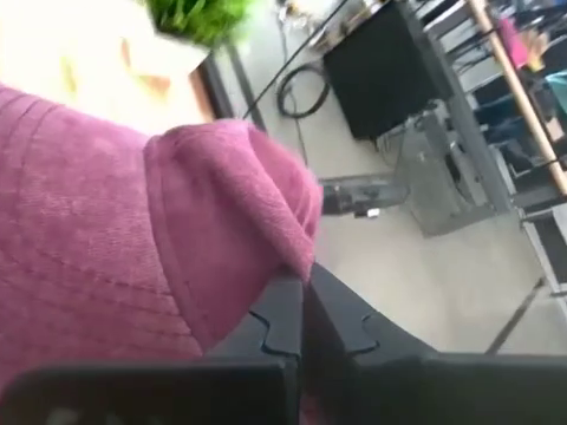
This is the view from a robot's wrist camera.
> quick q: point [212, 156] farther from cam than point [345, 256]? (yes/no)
no
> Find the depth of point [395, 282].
2.25 meters
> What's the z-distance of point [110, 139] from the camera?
0.12 meters
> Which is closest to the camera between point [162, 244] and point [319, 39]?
point [162, 244]
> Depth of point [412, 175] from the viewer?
2.74 meters
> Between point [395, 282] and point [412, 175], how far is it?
0.87 meters
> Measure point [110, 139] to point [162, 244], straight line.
0.04 meters
